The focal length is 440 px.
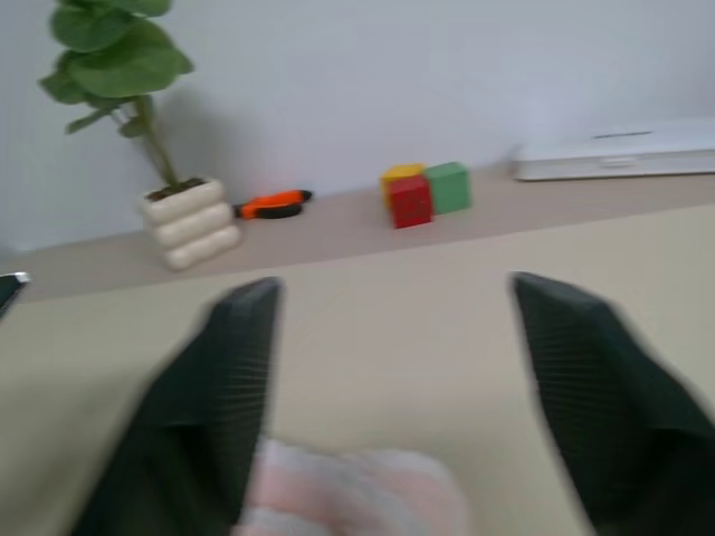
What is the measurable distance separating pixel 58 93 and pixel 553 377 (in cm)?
46.4

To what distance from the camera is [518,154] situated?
1.562 feet

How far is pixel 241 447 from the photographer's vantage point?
0.237 ft

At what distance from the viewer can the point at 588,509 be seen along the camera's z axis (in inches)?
2.88

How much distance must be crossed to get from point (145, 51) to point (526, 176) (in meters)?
0.387

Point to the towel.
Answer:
[359,491]

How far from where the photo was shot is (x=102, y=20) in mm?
356

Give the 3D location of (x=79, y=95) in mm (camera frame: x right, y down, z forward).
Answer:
(-248, -155, 397)

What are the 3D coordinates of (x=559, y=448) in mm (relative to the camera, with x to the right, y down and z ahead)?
(39, 34, 82)

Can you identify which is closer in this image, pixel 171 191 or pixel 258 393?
pixel 258 393

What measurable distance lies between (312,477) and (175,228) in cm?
34.8

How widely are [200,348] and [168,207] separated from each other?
0.425 m

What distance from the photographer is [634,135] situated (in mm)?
440

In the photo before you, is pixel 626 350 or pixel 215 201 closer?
pixel 626 350

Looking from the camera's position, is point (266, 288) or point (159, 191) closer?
point (266, 288)

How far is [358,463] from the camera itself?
187 millimetres

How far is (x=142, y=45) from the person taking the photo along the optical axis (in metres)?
0.377

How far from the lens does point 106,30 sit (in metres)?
0.361
